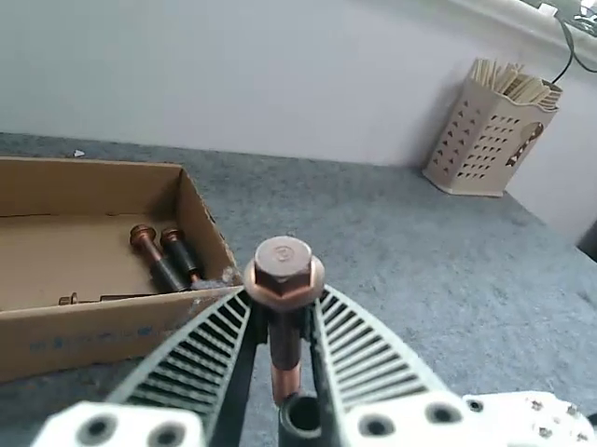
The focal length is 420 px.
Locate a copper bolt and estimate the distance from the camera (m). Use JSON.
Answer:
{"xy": [284, 270], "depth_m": 0.107}

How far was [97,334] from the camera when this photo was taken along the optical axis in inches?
9.13

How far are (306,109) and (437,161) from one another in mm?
243

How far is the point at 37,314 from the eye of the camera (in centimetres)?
20.5

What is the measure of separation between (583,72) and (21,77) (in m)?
0.771

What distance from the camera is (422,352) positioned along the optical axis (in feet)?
1.129

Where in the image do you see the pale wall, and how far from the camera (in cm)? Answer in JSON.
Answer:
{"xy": [280, 65], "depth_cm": 48.0}

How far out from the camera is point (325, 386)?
0.286 ft

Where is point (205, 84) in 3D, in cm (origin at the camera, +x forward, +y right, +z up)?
(45.9, -10.1, 15.3)

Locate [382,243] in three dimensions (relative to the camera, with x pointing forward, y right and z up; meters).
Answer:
(0.464, 0.094, -0.021)

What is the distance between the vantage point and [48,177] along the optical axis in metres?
0.314

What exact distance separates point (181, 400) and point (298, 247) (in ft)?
0.154

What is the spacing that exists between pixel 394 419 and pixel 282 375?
0.224 ft

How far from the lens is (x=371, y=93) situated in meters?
0.555

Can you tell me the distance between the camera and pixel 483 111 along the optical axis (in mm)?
583

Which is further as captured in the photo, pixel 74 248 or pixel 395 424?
pixel 74 248

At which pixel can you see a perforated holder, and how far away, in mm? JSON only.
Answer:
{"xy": [489, 130], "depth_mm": 590}

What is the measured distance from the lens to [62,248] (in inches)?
12.24

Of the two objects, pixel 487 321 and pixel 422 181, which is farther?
pixel 422 181

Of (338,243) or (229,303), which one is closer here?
(229,303)
